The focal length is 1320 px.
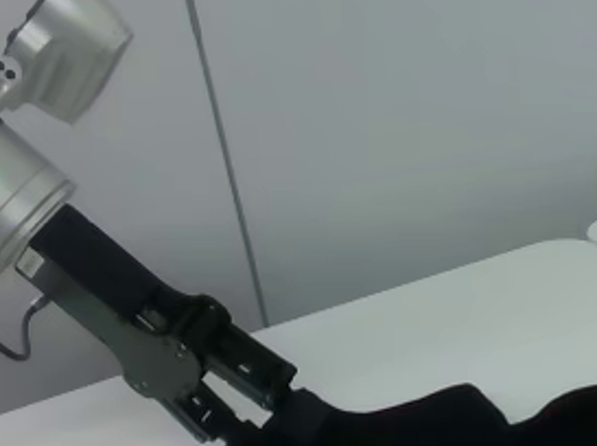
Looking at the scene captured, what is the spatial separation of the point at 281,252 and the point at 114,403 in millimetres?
184

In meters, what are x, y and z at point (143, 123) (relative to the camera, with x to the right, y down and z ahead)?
(-0.100, -0.064, 0.863)

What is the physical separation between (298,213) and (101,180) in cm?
13.4

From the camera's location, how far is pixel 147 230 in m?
0.88

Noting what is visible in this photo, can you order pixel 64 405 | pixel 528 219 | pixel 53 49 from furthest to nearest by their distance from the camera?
1. pixel 528 219
2. pixel 64 405
3. pixel 53 49

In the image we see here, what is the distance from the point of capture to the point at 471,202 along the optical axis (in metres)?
0.93

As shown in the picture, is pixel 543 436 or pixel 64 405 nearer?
pixel 543 436

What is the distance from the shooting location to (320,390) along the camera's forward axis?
72.4 centimetres

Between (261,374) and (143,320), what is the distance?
6.1 cm

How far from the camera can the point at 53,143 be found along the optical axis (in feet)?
2.80

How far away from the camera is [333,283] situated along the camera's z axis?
0.92 metres

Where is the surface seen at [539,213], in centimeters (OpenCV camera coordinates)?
(17.3, -0.7, 94.5)

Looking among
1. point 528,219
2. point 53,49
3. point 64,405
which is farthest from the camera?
point 528,219

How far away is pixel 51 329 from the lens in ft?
2.89

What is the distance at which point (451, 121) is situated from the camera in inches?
35.81

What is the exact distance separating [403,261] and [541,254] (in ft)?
0.39

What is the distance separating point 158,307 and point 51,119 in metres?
0.28

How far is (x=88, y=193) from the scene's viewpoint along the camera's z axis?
2.845 ft

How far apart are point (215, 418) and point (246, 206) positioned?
0.27m

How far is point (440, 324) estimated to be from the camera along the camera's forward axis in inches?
30.44

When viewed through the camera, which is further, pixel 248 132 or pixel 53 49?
pixel 248 132

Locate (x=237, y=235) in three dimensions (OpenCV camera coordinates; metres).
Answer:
(-0.041, 0.008, 0.898)
